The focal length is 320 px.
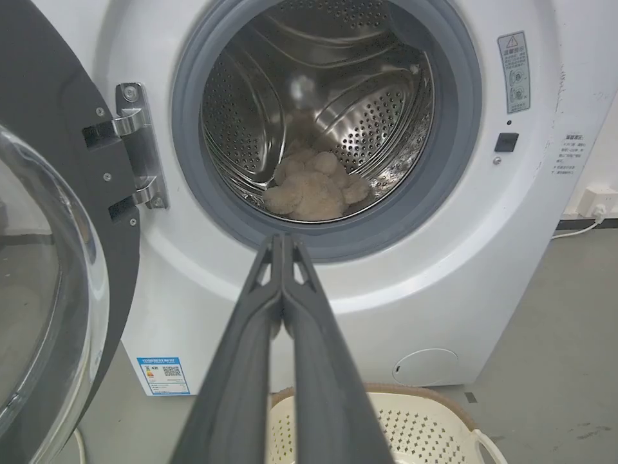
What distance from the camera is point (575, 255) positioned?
0.980 metres

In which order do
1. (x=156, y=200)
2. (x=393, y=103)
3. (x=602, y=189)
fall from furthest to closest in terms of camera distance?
(x=602, y=189)
(x=393, y=103)
(x=156, y=200)

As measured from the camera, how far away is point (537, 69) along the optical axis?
1.053 ft

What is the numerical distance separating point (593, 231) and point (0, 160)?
147.8cm

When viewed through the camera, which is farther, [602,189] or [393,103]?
[602,189]

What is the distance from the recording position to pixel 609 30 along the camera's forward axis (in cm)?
29.0

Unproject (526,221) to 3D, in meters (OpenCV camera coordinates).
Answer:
(0.270, -0.013, 0.400)

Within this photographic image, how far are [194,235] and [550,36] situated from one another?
17.24 inches

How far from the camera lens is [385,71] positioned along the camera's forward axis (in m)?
0.661

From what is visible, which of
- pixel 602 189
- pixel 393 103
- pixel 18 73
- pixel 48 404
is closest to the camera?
pixel 18 73

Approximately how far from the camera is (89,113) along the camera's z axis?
9.79 inches

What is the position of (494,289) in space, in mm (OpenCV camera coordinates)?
(263, 82, 462)

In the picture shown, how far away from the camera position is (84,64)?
270 millimetres

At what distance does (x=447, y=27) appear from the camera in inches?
11.52

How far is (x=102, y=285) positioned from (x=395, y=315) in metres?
0.390

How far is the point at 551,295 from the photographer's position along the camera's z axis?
842mm

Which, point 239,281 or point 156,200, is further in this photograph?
point 239,281

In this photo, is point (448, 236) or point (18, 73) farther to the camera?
point (448, 236)

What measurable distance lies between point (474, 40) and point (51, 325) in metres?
0.468

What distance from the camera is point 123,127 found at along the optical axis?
29.0cm

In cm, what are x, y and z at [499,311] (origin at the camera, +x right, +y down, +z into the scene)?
(28.6, 12.0, 49.0)

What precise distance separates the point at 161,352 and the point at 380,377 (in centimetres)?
37.1

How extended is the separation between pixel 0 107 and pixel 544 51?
464 mm
